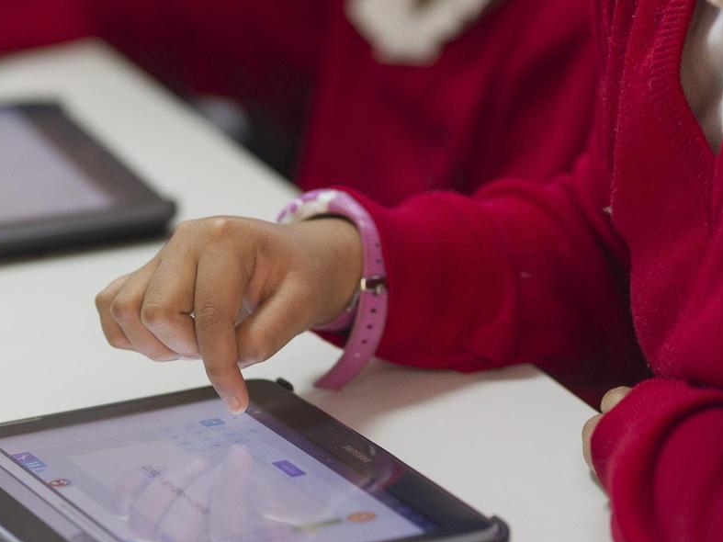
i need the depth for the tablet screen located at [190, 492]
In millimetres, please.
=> about 776 millimetres
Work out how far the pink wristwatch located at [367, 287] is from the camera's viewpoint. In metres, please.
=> about 0.906 metres
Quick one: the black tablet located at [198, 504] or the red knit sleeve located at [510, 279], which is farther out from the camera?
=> the red knit sleeve
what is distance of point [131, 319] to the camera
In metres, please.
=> about 0.839 metres
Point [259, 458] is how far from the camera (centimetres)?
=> about 80.2 centimetres
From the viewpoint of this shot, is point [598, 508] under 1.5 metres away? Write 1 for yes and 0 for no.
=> 1
